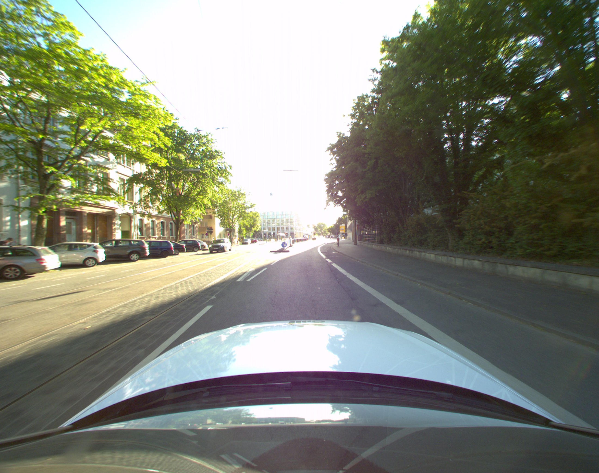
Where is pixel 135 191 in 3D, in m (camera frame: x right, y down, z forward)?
(-19.49, -4.97, 26.04)

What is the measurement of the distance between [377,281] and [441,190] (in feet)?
23.0

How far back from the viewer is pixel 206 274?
965cm

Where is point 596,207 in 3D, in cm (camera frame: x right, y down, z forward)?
(681, -62, 521)

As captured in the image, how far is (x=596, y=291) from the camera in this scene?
4.95 metres

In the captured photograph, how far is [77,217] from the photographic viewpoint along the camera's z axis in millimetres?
19005

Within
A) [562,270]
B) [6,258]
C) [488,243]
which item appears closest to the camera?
[562,270]

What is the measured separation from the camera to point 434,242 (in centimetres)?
1279

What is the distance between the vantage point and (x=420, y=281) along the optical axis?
7334 millimetres

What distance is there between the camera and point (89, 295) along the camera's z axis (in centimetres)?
650

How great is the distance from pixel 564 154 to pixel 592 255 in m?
3.20

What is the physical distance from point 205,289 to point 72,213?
20.8m

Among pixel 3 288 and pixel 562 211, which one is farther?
pixel 3 288

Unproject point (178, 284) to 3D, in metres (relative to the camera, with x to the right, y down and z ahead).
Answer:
(-4.31, 1.66, 7.70)

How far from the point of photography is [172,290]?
6677 millimetres

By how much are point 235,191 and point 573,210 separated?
51675 millimetres

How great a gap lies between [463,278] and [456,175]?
22.2ft

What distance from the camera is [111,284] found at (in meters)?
8.08

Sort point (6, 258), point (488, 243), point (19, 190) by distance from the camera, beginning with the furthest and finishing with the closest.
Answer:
1. point (19, 190)
2. point (6, 258)
3. point (488, 243)

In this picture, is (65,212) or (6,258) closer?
(6,258)

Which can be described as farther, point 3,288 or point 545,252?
point 3,288

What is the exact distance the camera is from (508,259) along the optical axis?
24.2ft

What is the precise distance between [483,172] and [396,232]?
893 cm
